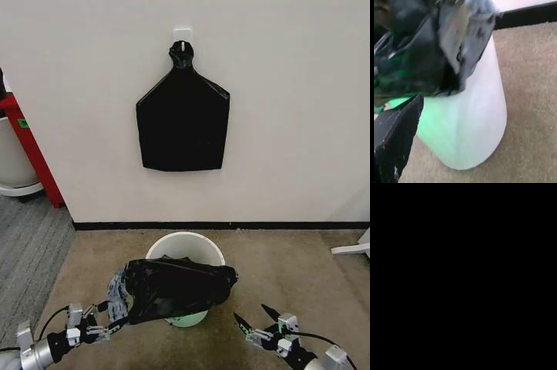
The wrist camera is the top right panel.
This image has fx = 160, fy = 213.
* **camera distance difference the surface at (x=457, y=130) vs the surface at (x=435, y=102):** 4.2 centimetres
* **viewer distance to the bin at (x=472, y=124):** 29.4 centimetres
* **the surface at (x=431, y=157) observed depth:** 43.8 centimetres
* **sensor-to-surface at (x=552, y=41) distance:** 48.9 centimetres
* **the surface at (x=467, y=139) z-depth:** 30.8 centimetres
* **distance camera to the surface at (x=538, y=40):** 52.3 centimetres
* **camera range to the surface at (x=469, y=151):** 32.8 centimetres
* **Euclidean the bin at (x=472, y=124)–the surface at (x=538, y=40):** 36.8 centimetres
